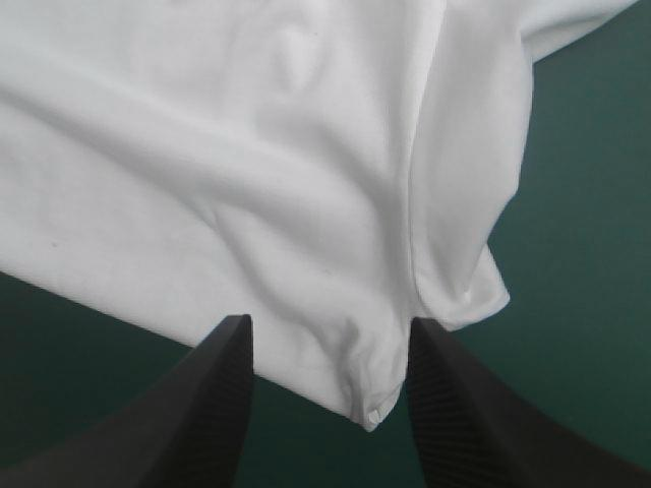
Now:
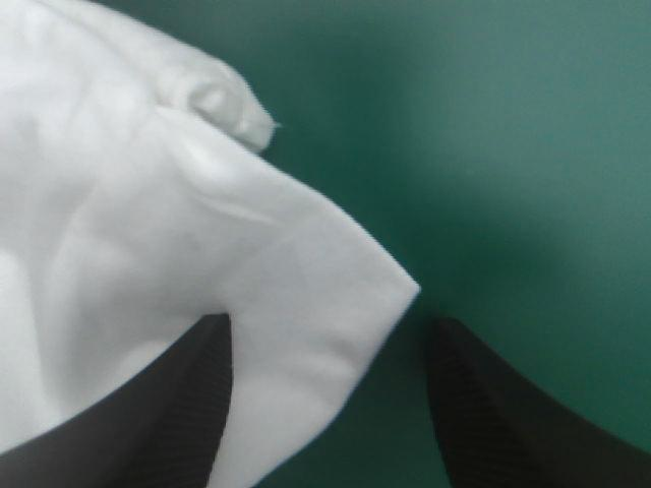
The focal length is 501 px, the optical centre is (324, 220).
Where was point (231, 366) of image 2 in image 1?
on the gripper
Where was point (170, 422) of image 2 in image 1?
on the gripper
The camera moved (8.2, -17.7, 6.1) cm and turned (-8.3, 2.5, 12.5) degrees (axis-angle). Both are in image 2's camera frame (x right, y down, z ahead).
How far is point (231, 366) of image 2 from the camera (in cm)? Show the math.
Match in image 1: it moves with the camera, so can't triangulate
Depth ~ 12.0 cm
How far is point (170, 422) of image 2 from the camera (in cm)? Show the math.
Match in image 1: it moves with the camera, so can't triangulate
Depth ~ 8.0 cm
